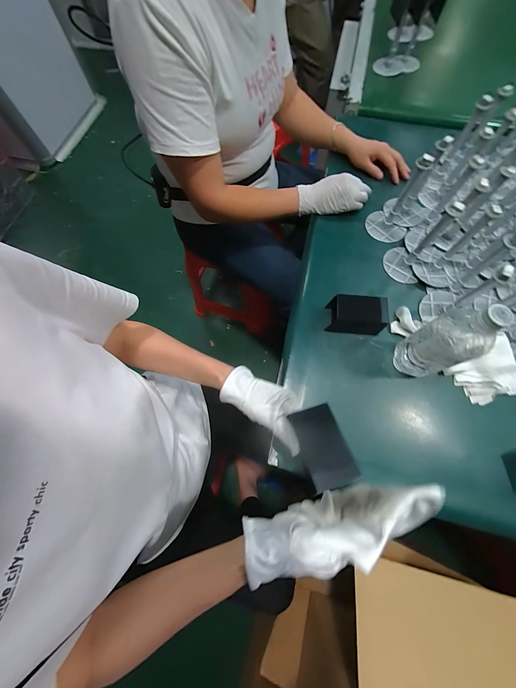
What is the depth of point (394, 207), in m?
0.467
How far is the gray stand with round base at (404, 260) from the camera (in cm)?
48.0
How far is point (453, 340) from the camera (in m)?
0.352
